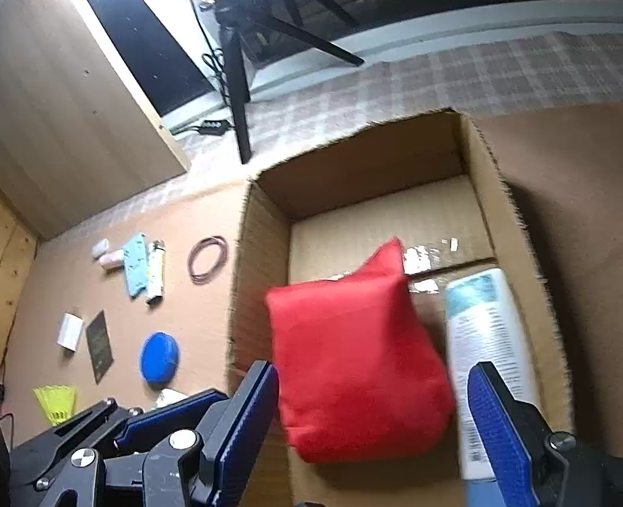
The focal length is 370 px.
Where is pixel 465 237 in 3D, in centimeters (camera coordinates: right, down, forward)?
(10.4, -1.2, 23.4)

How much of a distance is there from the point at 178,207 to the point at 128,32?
0.303 m

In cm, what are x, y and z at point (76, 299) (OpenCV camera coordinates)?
(-37.9, 6.5, 49.7)

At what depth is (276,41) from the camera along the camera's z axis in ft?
1.508

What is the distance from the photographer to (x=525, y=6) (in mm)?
324

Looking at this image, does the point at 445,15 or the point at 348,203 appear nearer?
the point at 348,203

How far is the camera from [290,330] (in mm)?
213

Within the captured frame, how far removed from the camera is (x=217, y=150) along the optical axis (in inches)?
18.68

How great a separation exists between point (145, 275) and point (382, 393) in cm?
32.9

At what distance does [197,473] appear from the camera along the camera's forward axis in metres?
0.072

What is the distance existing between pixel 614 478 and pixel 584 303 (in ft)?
0.530

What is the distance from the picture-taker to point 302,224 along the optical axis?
311 millimetres

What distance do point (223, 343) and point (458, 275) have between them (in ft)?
0.649

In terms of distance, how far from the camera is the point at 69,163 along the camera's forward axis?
1.694ft

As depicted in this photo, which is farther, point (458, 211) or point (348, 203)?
point (348, 203)

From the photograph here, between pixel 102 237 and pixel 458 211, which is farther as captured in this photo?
pixel 102 237

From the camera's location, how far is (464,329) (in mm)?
180

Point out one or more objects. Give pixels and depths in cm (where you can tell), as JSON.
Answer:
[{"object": "tripod", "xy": [235, 70], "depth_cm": 36.4}, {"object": "rubber-band ring", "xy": [208, 260]}, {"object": "yellow shuttlecock", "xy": [55, 403]}, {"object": "blue disc", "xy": [160, 357], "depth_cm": 31.4}, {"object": "open cardboard box", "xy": [500, 194], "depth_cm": 18.2}, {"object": "red pouch", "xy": [358, 354], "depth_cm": 18.2}]
